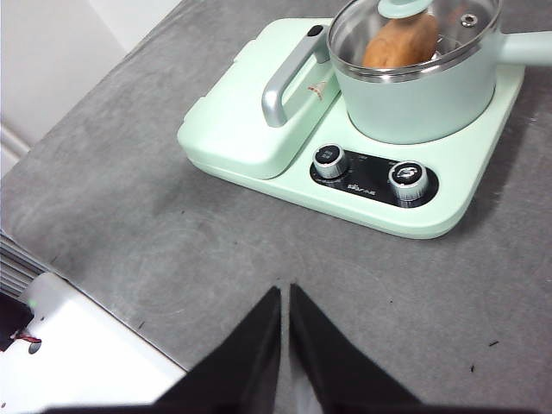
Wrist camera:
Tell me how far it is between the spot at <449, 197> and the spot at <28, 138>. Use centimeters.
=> around 145.1 centimeters
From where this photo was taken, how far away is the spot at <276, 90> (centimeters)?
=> around 41.4 centimeters
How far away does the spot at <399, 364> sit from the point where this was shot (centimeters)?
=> around 33.1 centimeters
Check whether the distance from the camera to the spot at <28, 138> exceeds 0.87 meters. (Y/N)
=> Y
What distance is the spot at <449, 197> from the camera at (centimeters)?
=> around 34.5 centimeters
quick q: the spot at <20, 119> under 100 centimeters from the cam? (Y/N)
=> N
